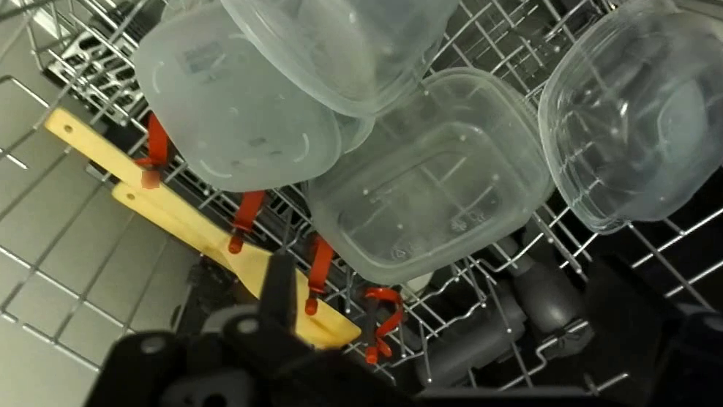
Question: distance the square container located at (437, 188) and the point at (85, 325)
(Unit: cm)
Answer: 29.6 cm or so.

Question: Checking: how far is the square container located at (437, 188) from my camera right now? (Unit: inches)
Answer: That's 16.7 in.

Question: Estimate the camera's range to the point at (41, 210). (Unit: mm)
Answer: Roughly 447 mm from the viewpoint.

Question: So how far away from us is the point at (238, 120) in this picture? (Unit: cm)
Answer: The point at (238, 120) sits about 38.6 cm away.

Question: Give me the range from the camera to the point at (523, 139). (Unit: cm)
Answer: That's 42.0 cm.

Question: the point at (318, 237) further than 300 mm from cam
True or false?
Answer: True.

